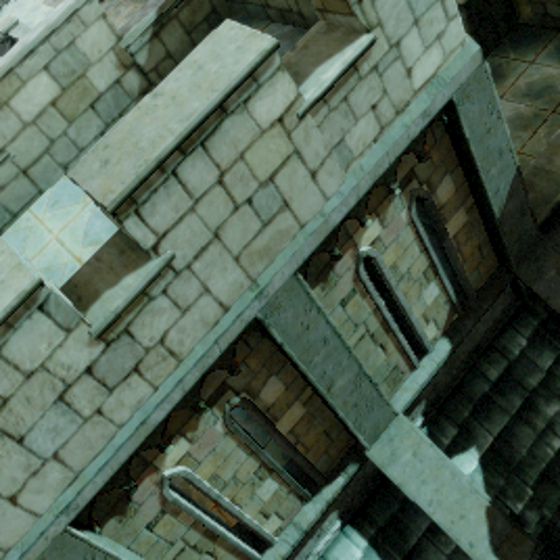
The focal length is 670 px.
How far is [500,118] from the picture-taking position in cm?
811

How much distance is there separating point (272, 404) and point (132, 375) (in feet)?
7.59

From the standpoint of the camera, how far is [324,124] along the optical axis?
250 inches

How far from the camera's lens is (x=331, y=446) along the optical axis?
9.19m

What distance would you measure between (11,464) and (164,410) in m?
1.46

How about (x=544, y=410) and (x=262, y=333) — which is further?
(x=544, y=410)

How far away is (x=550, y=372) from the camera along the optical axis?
10611 millimetres

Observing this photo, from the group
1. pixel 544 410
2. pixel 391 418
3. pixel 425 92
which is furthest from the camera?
pixel 544 410

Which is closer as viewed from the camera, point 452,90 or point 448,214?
point 452,90

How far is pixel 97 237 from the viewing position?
24.4ft

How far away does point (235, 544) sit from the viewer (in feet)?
28.3

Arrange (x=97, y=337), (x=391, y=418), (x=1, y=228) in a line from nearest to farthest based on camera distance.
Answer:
(x=97, y=337)
(x=1, y=228)
(x=391, y=418)

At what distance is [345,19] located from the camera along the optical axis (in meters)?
6.23

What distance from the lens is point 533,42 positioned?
13.0 metres

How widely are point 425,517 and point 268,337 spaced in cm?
423

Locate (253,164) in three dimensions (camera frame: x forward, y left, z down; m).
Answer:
(5.97, 0.25, -1.07)

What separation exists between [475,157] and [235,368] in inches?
147

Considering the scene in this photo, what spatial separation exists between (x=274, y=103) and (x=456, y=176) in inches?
136

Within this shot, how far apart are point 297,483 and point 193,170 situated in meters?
4.90

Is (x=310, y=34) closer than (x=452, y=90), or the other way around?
(x=310, y=34)

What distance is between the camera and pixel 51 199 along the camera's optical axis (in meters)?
8.27

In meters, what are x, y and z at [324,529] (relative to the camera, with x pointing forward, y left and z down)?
(9.80, -0.51, 3.21)

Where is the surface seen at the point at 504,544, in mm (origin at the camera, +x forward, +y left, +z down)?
(9622, -2716, 3186)
